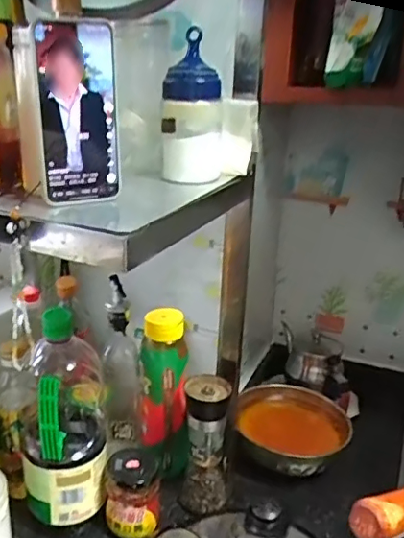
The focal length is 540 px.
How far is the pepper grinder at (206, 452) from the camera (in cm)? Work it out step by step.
Opposite edges: (208, 373), (202, 515)
Actual size across the line of sight ≈ 18.7 cm
Apparent size = √((208 − 202)² + (515 − 373)²) = 142 px
Distance = focal length × actual size / apparent size = 540 × 18.7 / 142 = 71.1 cm
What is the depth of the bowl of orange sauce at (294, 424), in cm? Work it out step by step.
Opposite edges: (235, 428), (353, 428)
Actual size across the line of sight ≈ 17.8 cm
Apparent size = 353 − 235 = 118 px
Distance = focal length × actual size / apparent size = 540 × 17.8 / 118 = 81.5 cm
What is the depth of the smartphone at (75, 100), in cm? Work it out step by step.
Opposite edges: (72, 21), (85, 200)
Actual size across the line of sight ≈ 15.7 cm
Apparent size = √((85 − 72)² + (200 − 21)²) = 179 px
Distance = focal length × actual size / apparent size = 540 × 15.7 / 179 = 47.4 cm
